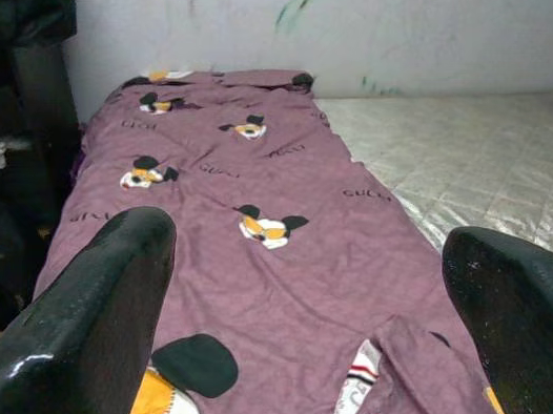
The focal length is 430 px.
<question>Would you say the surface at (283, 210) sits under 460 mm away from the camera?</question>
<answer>Nope.</answer>
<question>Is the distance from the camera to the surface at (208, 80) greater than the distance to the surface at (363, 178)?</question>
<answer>Yep.</answer>
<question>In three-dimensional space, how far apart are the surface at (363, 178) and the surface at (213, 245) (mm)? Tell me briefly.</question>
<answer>approx 373 mm</answer>
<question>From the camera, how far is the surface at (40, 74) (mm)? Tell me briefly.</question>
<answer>1059 mm or so.</answer>
